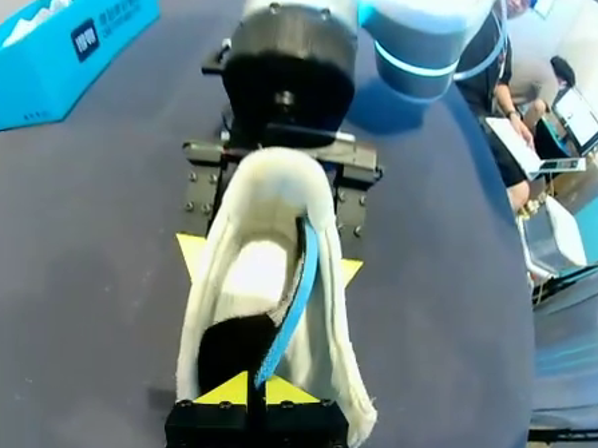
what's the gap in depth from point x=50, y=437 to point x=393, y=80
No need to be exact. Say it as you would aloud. Seven inches.
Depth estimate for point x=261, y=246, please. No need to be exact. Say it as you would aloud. Five inches.
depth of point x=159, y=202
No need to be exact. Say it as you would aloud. Nine inches.
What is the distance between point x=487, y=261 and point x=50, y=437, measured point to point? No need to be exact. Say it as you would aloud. Nineteen inches.
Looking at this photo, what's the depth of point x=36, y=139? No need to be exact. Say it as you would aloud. Nine inches.
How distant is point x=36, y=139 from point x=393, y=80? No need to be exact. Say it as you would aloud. Seventeen inches.
